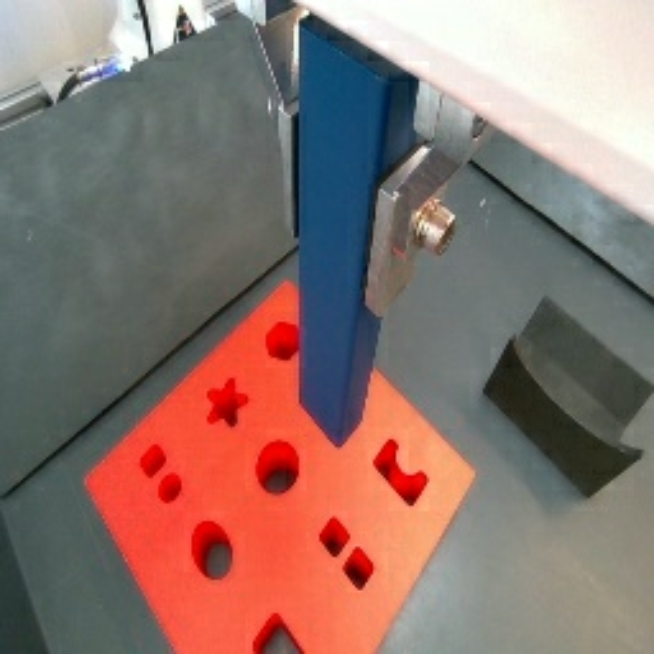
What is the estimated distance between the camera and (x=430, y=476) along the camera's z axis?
331mm

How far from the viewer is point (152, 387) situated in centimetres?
42.0

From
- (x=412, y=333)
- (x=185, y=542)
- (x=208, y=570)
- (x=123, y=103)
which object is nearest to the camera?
(x=185, y=542)

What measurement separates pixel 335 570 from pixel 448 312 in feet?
0.882

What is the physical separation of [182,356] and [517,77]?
0.417 meters

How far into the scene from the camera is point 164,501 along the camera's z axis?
318 millimetres

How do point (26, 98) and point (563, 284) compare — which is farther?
point (26, 98)

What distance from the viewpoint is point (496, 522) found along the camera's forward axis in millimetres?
364

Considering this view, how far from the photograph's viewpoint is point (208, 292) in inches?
17.63

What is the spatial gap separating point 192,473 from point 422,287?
308mm

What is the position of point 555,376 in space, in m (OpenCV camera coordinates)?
(0.256, 0.038, 0.430)

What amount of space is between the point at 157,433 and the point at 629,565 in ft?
1.387

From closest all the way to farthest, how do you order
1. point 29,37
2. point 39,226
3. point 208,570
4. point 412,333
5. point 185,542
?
point 185,542 < point 208,570 < point 39,226 < point 412,333 < point 29,37

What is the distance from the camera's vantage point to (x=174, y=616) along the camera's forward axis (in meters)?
0.283

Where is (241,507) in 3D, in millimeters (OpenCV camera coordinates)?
(-62, 106, 318)

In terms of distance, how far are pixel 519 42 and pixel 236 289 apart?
1.382 ft

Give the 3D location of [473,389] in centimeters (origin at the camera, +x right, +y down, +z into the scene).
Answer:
(16.5, 4.8, 42.6)

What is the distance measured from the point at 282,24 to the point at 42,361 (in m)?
0.359

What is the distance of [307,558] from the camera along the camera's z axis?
0.302 m

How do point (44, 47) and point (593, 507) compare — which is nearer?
point (593, 507)

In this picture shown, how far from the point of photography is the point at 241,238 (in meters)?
0.465

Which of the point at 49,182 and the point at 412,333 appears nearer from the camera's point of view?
the point at 49,182

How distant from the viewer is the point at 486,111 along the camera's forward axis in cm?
7.1
